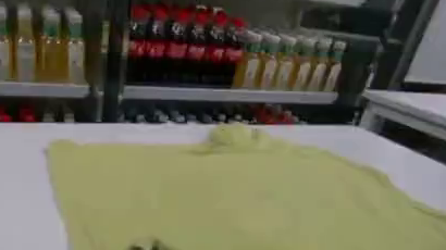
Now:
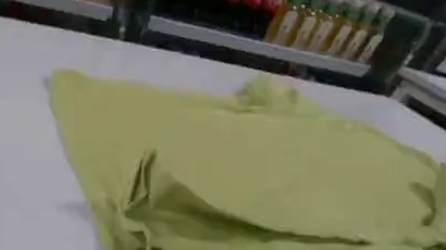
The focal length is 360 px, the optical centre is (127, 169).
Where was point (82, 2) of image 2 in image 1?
[59, 86]
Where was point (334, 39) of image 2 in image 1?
[297, 76]
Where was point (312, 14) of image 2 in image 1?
[272, 58]
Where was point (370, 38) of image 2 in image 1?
[330, 69]
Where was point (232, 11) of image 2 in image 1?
[198, 69]
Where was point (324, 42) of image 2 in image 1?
[289, 80]
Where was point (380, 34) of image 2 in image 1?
[338, 64]
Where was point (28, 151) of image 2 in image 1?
out of view
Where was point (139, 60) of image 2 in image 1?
[114, 139]
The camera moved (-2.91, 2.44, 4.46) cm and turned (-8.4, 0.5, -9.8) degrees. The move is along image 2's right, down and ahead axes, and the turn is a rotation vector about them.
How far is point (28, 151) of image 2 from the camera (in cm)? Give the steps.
In image 1: out of view, so can't triangulate
Depth by eye: about 28.9 cm
